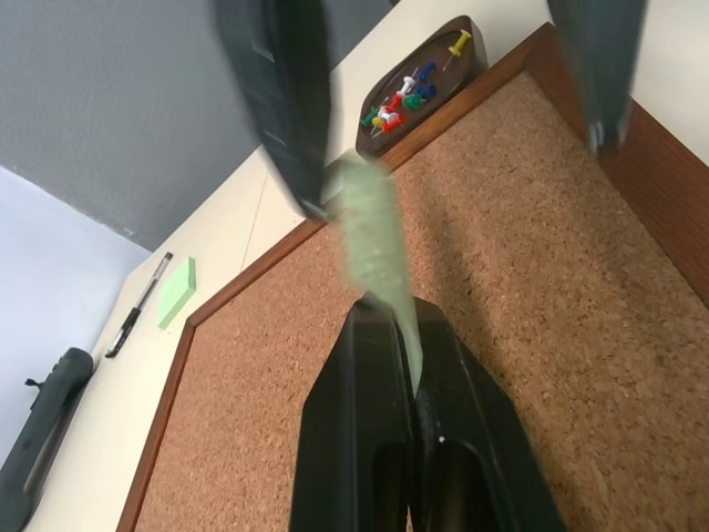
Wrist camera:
Q1. please estimate depth for pixel [534, 308]
Answer in metres. Leave out the unit.
A1. 0.122

Q2. Estimate how far from the lens pixel [219, 198] is. Answer in metres. Leave out the unit.
A2. 0.578

Q3. How far from pixel [156, 469] is pixel [585, 248]? Answer in metres. Leave out the unit.
A3. 0.241

Q4. Taking depth into account, what's the distance between pixel [307, 202] and pixel [219, 198]? Answer in metres. Leave out the unit.
A4. 0.541

Q5. camera to pixel [307, 202] longer than camera to pixel [139, 278]?
A5. no

Q6. Which is farther out, pixel [156, 469] or pixel [585, 248]?
A6. pixel [156, 469]

Q7. Work out how far pixel [686, 163] is from the camera's viewpoint. Answer in metres. Leave out the unit.
A7. 0.111

